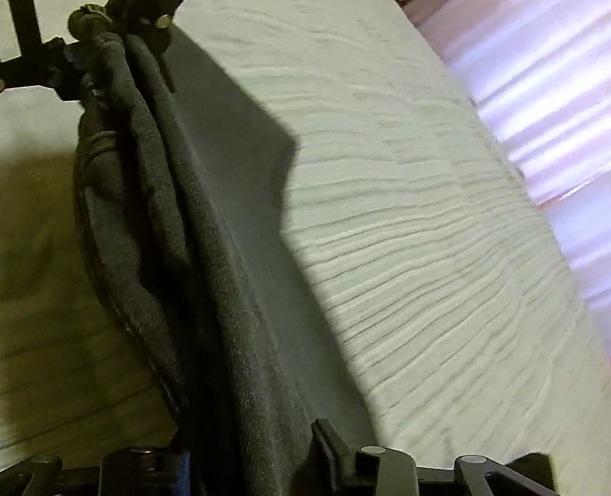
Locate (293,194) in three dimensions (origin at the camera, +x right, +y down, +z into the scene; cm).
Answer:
(-1.4, -6.1, 52.9)

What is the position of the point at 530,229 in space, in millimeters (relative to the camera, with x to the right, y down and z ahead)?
(638, -70, 1192)

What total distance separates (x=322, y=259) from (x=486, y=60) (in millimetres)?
1648

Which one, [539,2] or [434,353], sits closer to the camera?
[434,353]

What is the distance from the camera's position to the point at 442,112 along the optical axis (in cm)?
112.8

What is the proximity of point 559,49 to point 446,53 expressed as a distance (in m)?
0.51

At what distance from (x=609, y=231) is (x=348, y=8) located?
1.25 metres

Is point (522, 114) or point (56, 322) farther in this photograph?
point (522, 114)

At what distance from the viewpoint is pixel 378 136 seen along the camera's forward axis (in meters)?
0.78

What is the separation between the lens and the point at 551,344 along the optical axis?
91.1 centimetres

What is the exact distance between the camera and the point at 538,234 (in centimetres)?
123.9

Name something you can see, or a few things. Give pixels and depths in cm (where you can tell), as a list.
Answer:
- garment [210,239]
- bedspread [413,215]: 72.0 cm

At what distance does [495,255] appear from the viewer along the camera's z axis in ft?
2.94

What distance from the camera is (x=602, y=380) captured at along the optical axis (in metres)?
1.14

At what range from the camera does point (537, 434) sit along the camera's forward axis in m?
0.68

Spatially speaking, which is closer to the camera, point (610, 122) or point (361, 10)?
point (361, 10)

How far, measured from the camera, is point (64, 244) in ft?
1.00

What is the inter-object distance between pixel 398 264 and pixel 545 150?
138.8cm
